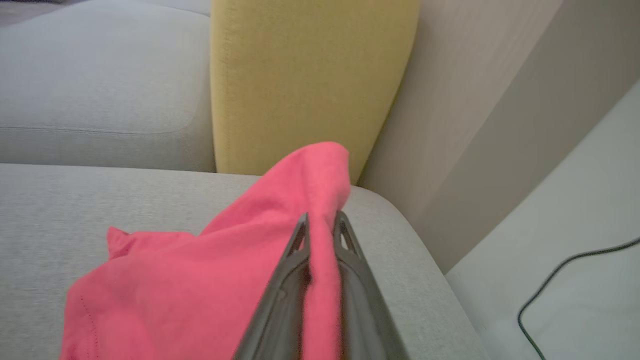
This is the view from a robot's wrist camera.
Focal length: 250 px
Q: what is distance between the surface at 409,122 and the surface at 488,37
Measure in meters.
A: 0.155 m
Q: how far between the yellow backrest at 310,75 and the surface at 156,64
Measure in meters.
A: 0.450 m
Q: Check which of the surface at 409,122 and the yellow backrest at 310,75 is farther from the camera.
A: the surface at 409,122
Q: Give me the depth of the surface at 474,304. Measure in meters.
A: 0.548 m
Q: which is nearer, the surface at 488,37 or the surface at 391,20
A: the surface at 488,37
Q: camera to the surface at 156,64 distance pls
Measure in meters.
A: 0.570 m
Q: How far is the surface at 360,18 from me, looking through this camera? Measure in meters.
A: 0.328 m
